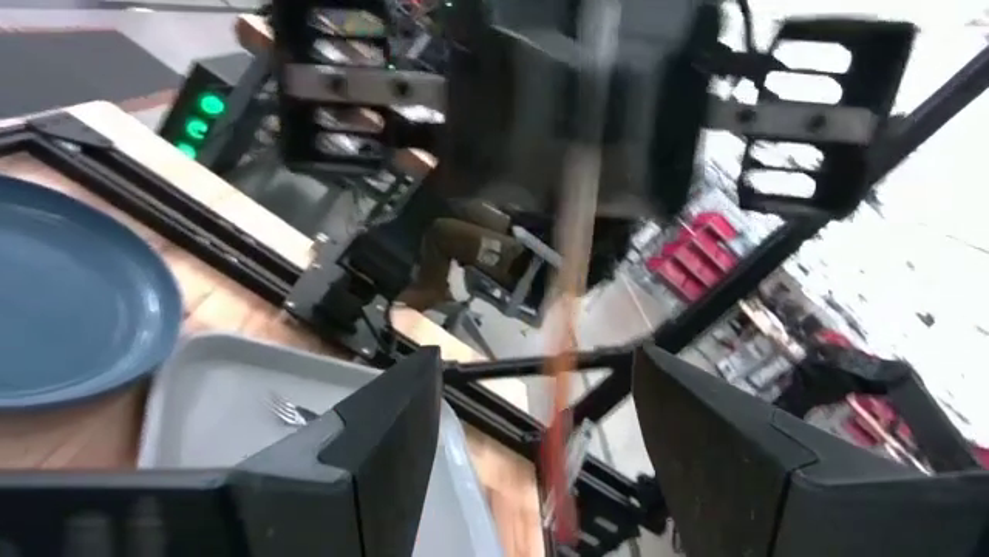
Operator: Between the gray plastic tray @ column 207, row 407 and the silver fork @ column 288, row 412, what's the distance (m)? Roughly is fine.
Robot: 0.08
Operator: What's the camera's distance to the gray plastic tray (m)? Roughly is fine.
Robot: 0.46
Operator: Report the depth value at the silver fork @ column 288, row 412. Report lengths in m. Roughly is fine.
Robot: 0.51
